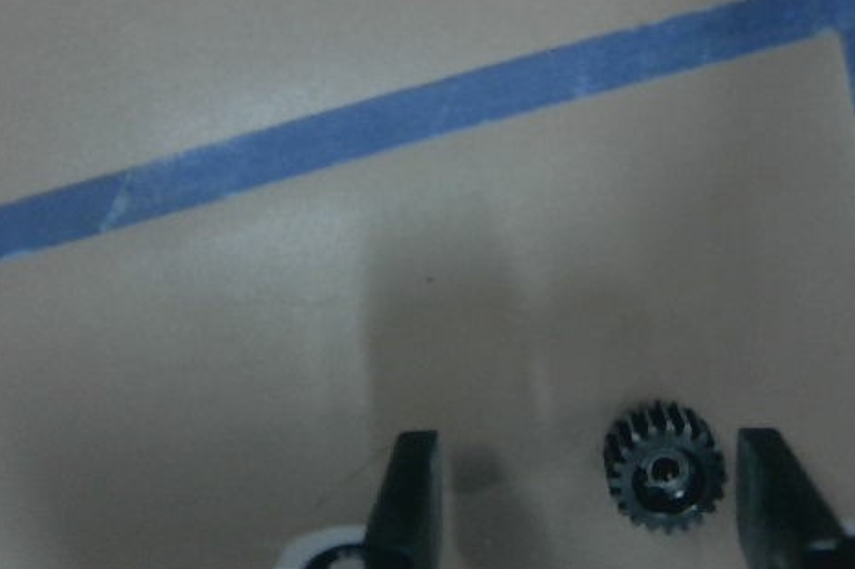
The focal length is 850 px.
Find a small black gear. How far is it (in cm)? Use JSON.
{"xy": [665, 460], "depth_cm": 15.9}
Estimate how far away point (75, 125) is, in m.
0.154
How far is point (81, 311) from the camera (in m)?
0.158
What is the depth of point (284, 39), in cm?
15.2
